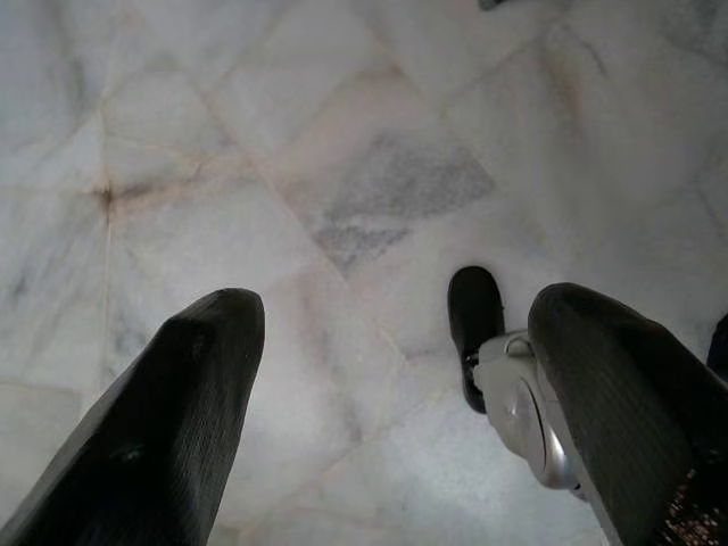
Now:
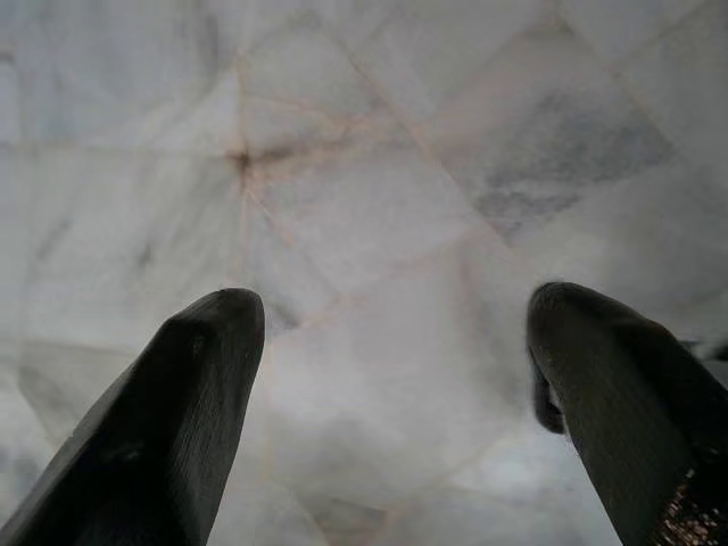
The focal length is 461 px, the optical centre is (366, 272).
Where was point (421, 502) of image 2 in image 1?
[270, 520]
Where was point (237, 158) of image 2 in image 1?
[101, 195]
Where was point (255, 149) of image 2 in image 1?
[117, 186]
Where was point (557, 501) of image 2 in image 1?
[393, 518]
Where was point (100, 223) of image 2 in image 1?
out of view
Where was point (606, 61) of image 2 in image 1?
[433, 102]
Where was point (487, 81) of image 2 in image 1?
[325, 120]
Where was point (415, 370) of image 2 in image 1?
[263, 395]
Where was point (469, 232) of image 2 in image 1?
[310, 264]
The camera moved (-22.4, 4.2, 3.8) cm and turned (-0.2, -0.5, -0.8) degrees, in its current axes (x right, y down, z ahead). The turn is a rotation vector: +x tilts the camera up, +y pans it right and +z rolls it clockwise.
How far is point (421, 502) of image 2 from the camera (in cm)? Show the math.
Same point in image 1: (270, 520)
Lens distortion: small
Without the rotation = (270, 520) rotated by (0.2, 0.5, 0.8) degrees = (271, 516)
Disparity in x = 271 - 421 = -150 px
Pixels from centre = 271 - 366 = -95 px
Depth = (focal length · move right - pixels from centre · move ahead) / disparity = (461 · (-22.4) - (-95) · 3.8) / (-150) = (-10326.4 - (-361)) / (-150) = -9965.4 / (-150) = 66.4 cm
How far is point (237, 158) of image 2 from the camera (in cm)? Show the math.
Same point in image 1: (101, 195)
Lens distortion: small
Without the rotation = (101, 195) rotated by (0.2, 0.5, 0.8) degrees = (107, 190)
Disparity in x = 107 - 237 = -130 px
Pixels from centre = 107 - 366 = -259 px
Depth = (focal length · move right - pixels from centre · move ahead) / disparity = (461 · (-22.4) - (-259) · 3.8) / (-130) = (-10326.4 - (-984.2)) / (-130) = -9342.2 / (-130) = 71.9 cm
